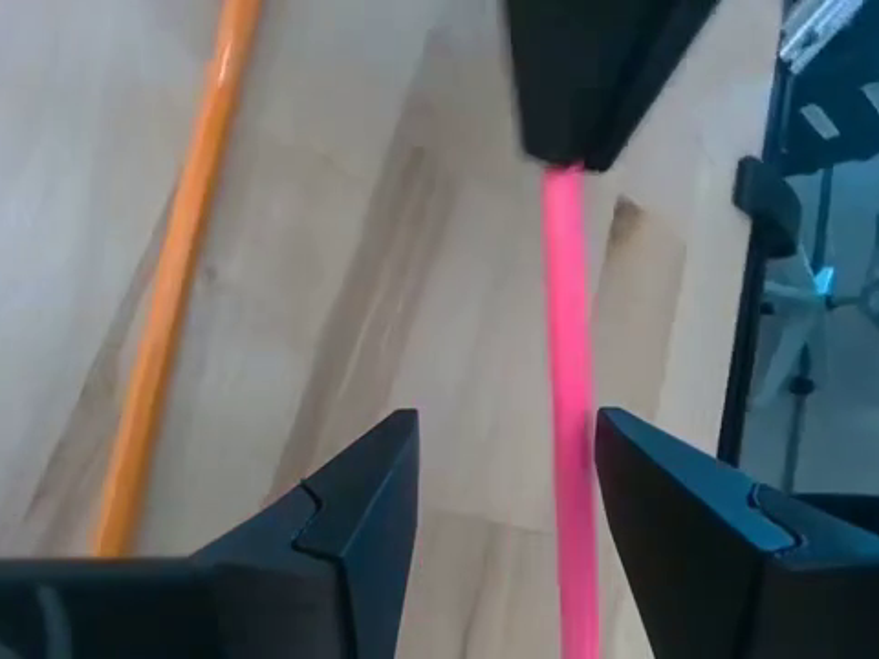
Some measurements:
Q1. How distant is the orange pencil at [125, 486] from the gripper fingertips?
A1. 8.6 cm

